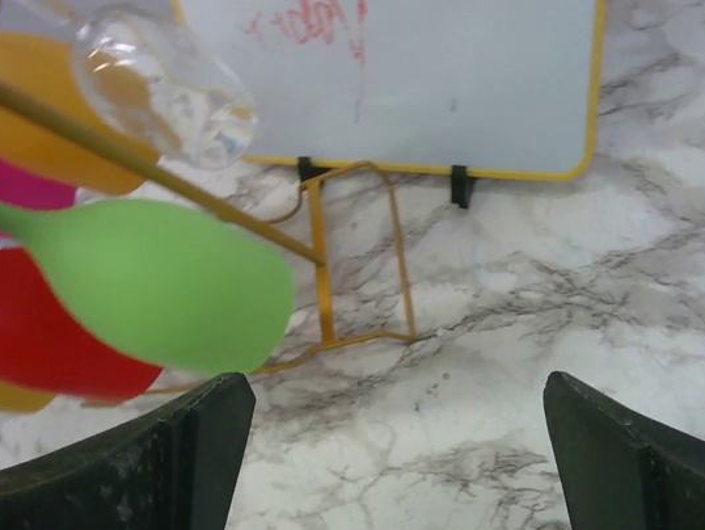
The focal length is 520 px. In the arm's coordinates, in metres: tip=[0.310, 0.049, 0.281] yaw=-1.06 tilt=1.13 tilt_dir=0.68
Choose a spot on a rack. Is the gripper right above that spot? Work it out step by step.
Rack: pixel (12, 99)
Spot straight below the gripper: (531, 419)
Error right in the image ≈ -0.148 m
Error up in the image ≈ 0.115 m
Image right, in the arm's axes = (cos(yaw), sin(yaw)) = (cos(-1.06), sin(-1.06)) = (0.489, -0.872)
Image up, in the arm's axes = (-sin(yaw), cos(yaw)) = (0.872, 0.489)
Move = error right × image right + error up × image up = -0.148 × (0.489, -0.872) + 0.115 × (0.872, 0.489) = (0.028, 0.185) m
New position = tip + move = (0.310, 0.049) + (0.028, 0.185) = (0.338, 0.234) m
Distance to move = √(0.028² + 0.185²) = 0.187 m
Lined up (within 0.02 m)? 0.187 ≥ 0.02, so no
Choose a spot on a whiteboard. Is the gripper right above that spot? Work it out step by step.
Whiteboard: pixel (412, 85)
Spot straight below the gripper: (531, 419)
Error right in the image ≈ -0.061 m
Error up in the image ≈ 0.247 m
Image right, in the arm's axes = (cos(yaw), sin(yaw)) = (cos(-1.06), sin(-1.06)) = (0.489, -0.872)
Image up, in the arm's axes = (-sin(yaw), cos(yaw)) = (0.872, 0.489)
Move = error right × image right + error up × image up = -0.061 × (0.489, -0.872) + 0.247 × (0.872, 0.489) = (0.186, 0.174) m
New position = tip + move = (0.310, 0.049) + (0.186, 0.174) = (0.496, 0.223) m
Distance to move = √(0.186² + 0.174²) = 0.255 m
Lined up (within 0.02 m)? 0.255 ≥ 0.02, so no
